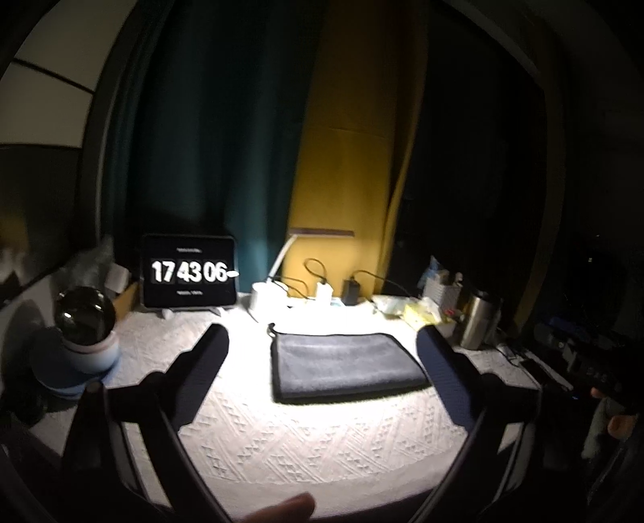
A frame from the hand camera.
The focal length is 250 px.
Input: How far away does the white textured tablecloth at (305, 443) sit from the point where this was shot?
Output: 11 inches
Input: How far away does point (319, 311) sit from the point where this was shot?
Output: 26 inches
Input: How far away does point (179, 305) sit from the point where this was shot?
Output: 20 inches
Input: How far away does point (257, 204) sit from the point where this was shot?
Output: 24 inches
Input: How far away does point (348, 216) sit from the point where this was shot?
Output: 26 inches
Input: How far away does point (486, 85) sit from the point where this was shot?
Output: 25 inches
